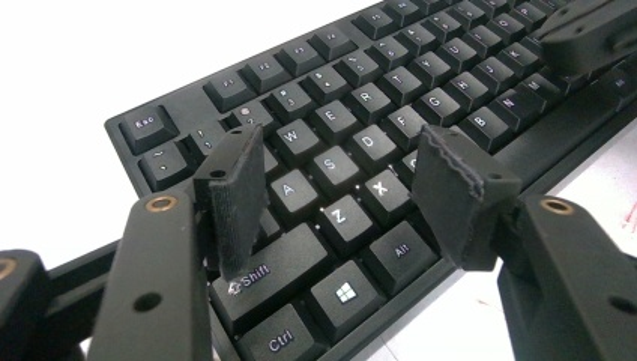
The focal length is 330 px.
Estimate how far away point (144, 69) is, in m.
0.174
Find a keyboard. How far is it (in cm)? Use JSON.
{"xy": [431, 62], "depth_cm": 15.3}
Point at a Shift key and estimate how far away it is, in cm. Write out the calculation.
Pixel: (290, 263)
Edge pixels: (219, 313), (321, 245)
Size in pixels = sqrt((321 - 219)**2 + (313 - 245)**2) = 123 px
Actual size ~ 3.8 cm
Depth = focal length * actual size / size in pixels = 330 * 3.8 / 123 = 10.2 cm
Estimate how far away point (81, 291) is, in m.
0.060
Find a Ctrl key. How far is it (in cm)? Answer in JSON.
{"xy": [286, 339], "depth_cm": 9.5}
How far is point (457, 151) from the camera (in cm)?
7.6
